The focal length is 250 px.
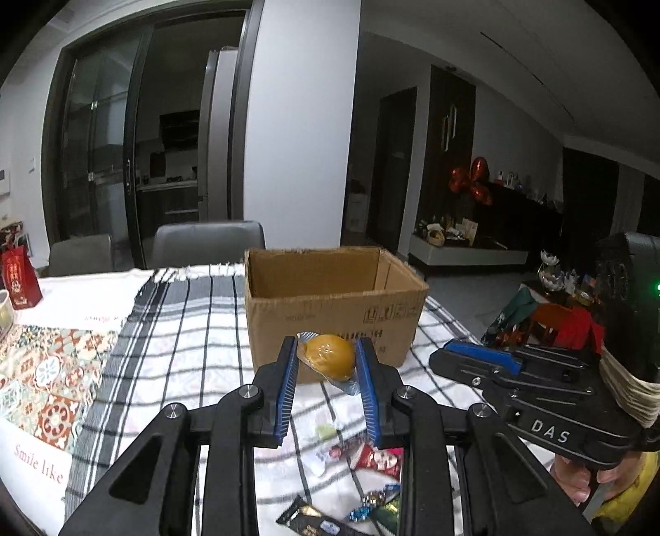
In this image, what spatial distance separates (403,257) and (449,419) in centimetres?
291.3

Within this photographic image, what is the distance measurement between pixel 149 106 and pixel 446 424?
402.4cm

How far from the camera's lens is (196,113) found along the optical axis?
2.486 metres

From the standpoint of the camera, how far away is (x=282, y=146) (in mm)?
1232

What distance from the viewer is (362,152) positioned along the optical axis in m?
3.361

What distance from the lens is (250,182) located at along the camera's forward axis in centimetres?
127.9

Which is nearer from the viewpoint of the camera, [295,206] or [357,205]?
[295,206]

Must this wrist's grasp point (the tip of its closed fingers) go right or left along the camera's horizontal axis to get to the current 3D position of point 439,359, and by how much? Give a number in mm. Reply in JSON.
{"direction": "right", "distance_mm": 70}

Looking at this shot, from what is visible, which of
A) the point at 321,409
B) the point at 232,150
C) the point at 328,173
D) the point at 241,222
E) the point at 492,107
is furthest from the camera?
the point at 492,107

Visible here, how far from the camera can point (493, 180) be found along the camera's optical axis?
2445 millimetres

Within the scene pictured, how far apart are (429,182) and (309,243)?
1611mm

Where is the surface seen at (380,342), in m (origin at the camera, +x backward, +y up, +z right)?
(-0.336, -0.084, 0.073)

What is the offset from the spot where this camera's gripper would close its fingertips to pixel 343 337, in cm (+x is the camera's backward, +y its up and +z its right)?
(-18.1, -3.6, 2.1)

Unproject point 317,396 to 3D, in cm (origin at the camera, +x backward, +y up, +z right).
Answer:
(-32.6, -16.1, -1.3)

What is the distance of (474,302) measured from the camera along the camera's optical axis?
208.4 centimetres

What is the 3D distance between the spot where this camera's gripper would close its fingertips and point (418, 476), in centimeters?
9.0

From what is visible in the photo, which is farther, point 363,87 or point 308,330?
point 363,87

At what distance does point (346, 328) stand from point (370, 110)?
3731 mm

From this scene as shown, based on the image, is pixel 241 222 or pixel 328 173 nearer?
pixel 241 222

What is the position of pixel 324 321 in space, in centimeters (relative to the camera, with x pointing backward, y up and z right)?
(-29.1, -4.8, -0.3)

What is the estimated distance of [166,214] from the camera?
9.215 ft

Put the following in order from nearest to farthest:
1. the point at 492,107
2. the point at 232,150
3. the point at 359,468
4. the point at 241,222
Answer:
the point at 359,468 < the point at 241,222 < the point at 232,150 < the point at 492,107

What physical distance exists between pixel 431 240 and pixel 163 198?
10.664ft

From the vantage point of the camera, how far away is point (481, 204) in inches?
96.86

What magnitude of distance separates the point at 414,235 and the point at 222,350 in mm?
2439

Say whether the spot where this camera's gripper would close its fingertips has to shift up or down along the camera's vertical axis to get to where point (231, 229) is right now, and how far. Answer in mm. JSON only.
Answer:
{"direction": "up", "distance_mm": 192}

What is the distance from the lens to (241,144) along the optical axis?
1.171m
